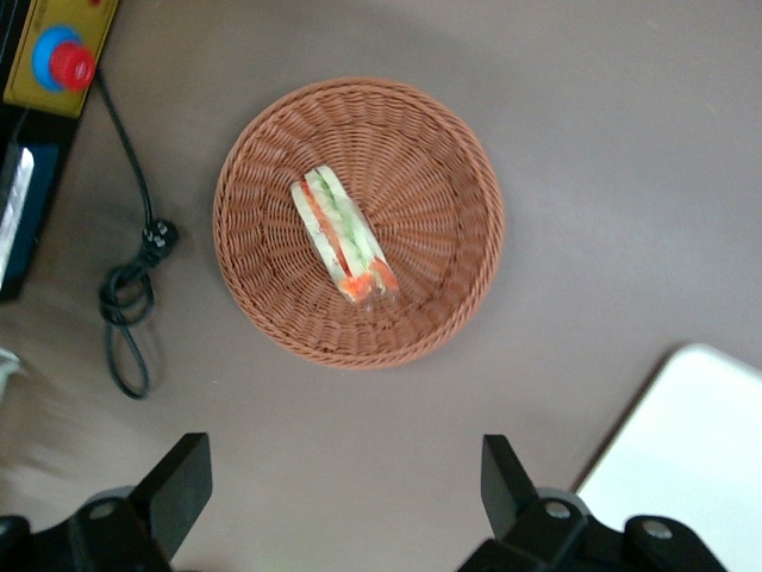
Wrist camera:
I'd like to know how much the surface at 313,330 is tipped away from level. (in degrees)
56 deg
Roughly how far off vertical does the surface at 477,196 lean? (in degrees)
28 deg
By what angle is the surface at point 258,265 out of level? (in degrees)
55 deg
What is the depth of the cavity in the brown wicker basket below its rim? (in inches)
1.6 inches
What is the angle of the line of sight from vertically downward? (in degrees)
12 deg
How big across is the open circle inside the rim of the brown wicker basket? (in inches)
10.8 inches
